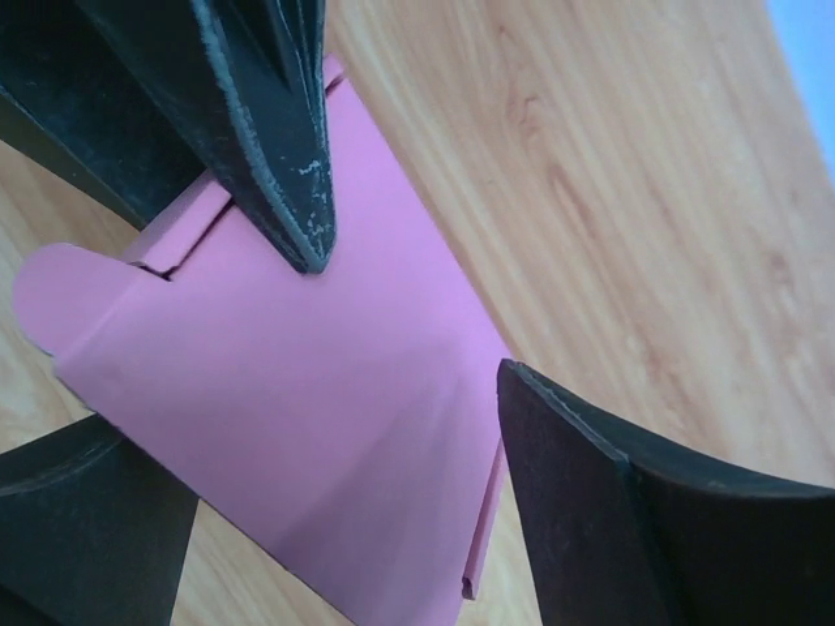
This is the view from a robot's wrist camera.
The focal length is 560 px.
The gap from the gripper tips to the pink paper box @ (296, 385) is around 35 millimeters.
